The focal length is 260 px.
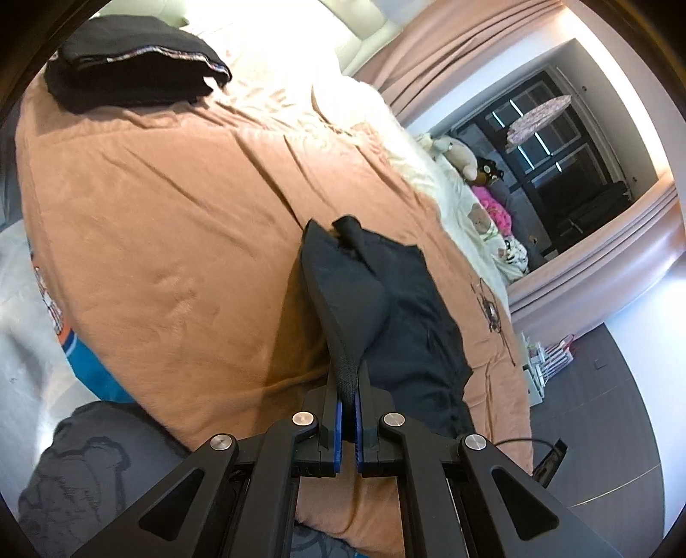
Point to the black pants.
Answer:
[399, 309]

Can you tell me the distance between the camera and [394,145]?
3.011ft

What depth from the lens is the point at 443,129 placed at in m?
1.55

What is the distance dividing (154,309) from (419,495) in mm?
214

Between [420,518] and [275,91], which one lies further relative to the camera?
[275,91]

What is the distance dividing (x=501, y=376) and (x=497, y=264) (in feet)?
3.91

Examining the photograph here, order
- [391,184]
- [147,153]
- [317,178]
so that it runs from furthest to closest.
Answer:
[391,184]
[317,178]
[147,153]

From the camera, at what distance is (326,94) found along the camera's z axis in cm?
68.0

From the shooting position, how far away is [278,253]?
0.30 m

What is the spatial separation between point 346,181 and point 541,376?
5.990 feet

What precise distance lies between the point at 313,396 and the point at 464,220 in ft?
4.87

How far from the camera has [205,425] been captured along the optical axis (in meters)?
0.16

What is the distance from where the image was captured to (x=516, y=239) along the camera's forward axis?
1.61 m

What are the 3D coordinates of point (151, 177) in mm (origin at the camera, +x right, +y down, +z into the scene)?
(-212, -131, 211)

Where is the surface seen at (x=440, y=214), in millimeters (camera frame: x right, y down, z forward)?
(361, -308, 919)

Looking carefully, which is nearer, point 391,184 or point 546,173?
point 391,184

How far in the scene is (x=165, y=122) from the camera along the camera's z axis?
24.9 centimetres

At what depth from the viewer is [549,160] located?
1618 millimetres
